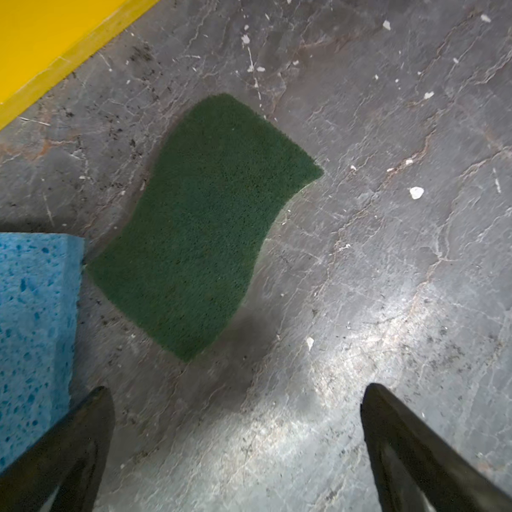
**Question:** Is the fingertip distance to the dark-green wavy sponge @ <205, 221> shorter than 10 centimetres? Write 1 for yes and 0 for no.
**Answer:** 1

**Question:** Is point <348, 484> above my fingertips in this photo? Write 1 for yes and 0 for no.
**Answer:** 0

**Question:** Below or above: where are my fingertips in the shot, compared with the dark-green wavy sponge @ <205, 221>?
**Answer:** below

